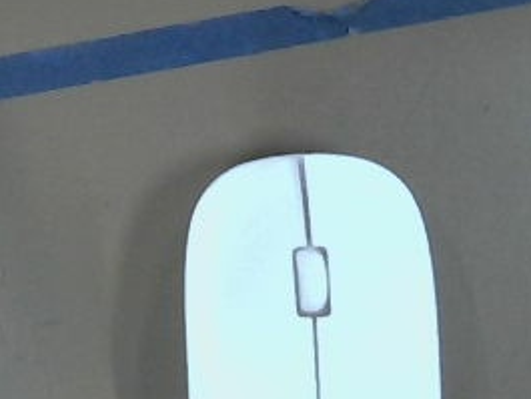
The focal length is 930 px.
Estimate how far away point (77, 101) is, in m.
0.22
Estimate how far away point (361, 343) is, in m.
0.21
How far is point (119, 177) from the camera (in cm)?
22.2
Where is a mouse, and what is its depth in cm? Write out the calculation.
Position in the image: (311, 299)
Opposite edges: (189, 386), (439, 375)
Span in the image = sqrt((439 - 189)^2 + (386 - 375)^2) = 250 px
Actual span ≈ 5.6 cm
Distance from the camera = focal length * actual span / span in the image = 930 * 5.6 / 250 = 20.8 cm
